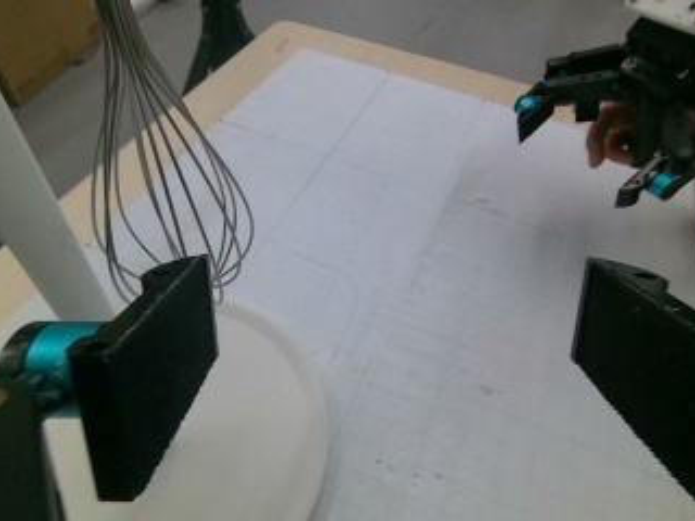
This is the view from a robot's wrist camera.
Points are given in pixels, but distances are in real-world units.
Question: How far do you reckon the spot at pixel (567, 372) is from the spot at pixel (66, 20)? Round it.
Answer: 1.9 m

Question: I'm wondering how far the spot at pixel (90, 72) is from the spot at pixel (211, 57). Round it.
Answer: 0.6 m

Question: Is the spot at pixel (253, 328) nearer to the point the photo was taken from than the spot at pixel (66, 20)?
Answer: yes

